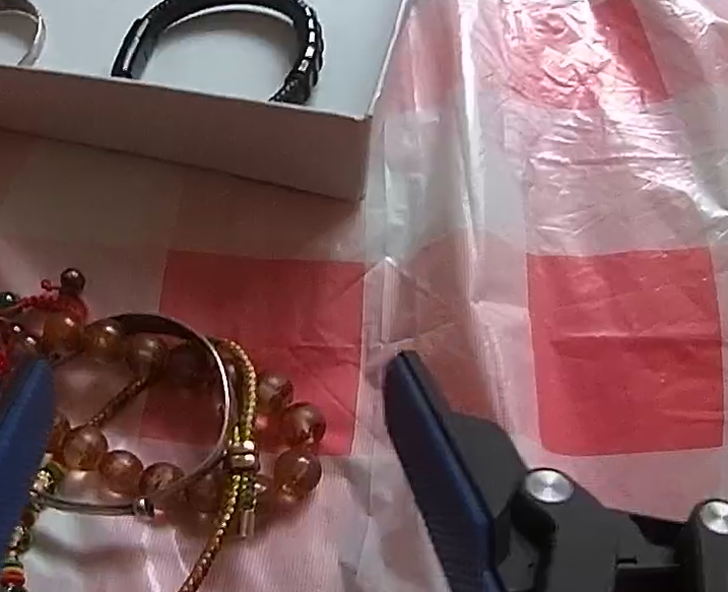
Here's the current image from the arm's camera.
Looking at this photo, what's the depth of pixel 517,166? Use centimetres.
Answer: Around 17.7 centimetres.
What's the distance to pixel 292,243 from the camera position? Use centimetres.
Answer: Depth: 17.7 centimetres.
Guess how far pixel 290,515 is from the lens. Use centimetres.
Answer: 14.2 centimetres, roughly.
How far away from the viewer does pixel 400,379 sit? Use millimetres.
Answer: About 110 millimetres.
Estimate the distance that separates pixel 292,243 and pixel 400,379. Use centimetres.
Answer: Approximately 7.8 centimetres.
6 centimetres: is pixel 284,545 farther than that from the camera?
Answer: yes
